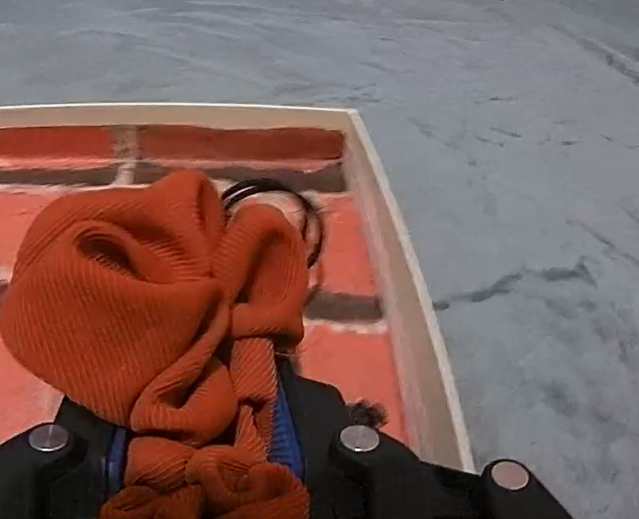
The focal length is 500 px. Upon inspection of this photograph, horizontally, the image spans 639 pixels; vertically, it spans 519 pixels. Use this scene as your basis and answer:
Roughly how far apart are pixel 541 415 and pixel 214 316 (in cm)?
15.7

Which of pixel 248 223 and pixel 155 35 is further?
pixel 155 35

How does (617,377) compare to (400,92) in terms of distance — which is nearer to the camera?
(617,377)

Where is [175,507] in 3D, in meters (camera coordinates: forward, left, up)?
(0.068, 0.020, -0.038)

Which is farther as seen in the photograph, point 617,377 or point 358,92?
point 358,92

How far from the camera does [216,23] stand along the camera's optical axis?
39.8 cm

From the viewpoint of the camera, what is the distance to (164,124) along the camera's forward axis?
0.246m

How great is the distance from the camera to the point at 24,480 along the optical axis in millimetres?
62

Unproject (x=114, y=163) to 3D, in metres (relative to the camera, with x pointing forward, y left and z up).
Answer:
(0.251, 0.108, 0.051)

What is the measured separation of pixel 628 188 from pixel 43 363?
0.377 meters

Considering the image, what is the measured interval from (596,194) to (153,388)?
1.059 feet

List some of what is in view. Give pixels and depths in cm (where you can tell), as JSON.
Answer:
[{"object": "orange knotted fabric hair band", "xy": [148, 305]}, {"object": "grey blanket", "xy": [565, 109], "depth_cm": 39.1}]

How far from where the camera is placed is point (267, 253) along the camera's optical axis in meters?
0.114

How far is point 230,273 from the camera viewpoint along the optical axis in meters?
0.105

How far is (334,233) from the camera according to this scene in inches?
9.44

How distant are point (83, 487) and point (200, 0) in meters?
0.474

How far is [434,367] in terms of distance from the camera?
0.161 meters

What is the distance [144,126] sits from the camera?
0.244 meters
